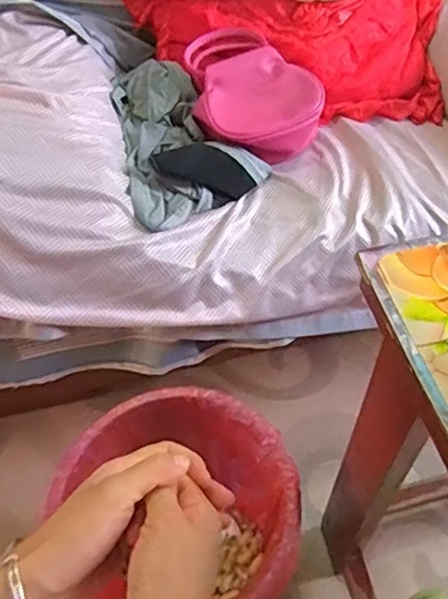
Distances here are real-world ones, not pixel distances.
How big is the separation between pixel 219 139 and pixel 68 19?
346 millimetres

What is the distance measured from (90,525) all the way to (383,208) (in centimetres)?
59.8

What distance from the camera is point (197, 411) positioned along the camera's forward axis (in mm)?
778

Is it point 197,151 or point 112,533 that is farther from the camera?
point 197,151

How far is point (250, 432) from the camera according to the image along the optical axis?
770 millimetres

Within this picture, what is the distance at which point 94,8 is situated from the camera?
0.997 meters

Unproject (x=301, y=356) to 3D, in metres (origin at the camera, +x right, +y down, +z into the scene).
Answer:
(0.148, 0.106, 1.093)

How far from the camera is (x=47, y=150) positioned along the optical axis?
29.28 inches

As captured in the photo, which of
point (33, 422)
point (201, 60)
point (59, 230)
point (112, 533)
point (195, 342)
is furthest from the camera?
point (33, 422)

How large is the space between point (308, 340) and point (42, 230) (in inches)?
22.33

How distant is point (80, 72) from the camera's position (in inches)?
34.40

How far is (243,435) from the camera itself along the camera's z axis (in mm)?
775

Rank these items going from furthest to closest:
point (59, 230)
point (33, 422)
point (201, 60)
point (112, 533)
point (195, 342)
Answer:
point (33, 422) > point (201, 60) > point (195, 342) > point (59, 230) > point (112, 533)

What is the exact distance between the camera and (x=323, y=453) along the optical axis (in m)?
0.986

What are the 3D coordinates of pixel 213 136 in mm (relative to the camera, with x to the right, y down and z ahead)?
(-16, -245, 845)

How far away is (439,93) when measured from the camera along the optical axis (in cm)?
93.6

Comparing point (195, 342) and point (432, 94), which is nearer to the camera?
point (195, 342)

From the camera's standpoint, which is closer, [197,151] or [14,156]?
[14,156]

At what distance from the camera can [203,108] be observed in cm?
85.3

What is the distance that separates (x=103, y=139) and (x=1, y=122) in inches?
5.31

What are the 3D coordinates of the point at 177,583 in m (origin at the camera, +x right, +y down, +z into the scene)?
(-0.026, 0.161, 0.353)

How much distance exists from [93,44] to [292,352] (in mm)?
657

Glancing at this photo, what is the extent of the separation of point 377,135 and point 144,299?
1.514 ft
